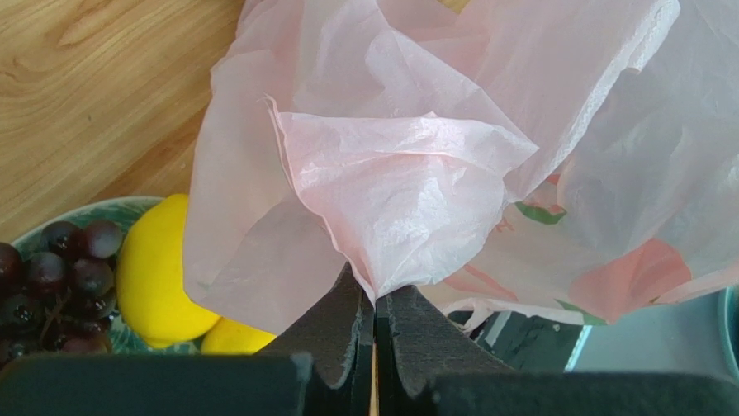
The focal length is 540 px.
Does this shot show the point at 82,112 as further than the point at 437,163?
Yes

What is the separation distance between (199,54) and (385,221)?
323mm

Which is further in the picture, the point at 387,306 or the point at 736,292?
the point at 736,292

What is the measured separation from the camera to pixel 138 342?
33.4cm

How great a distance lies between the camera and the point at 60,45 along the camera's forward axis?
1.105 ft

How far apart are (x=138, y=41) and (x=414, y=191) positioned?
31.7 centimetres

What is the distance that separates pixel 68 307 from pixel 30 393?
0.923 feet

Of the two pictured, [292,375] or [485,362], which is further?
[485,362]

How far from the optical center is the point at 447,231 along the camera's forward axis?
0.401ft

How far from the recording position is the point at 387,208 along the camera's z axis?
115 millimetres

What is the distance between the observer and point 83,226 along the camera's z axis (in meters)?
0.281

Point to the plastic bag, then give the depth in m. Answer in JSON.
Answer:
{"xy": [401, 137], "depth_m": 0.120}

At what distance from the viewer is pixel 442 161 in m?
0.124

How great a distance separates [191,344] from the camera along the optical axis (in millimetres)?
336

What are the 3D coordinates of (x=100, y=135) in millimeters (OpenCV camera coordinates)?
(-173, -47, 344)

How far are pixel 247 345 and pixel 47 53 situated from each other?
0.220 metres

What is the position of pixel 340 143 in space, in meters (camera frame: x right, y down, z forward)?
(-0.006, -0.014, 0.117)

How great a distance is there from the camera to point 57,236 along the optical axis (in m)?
0.277
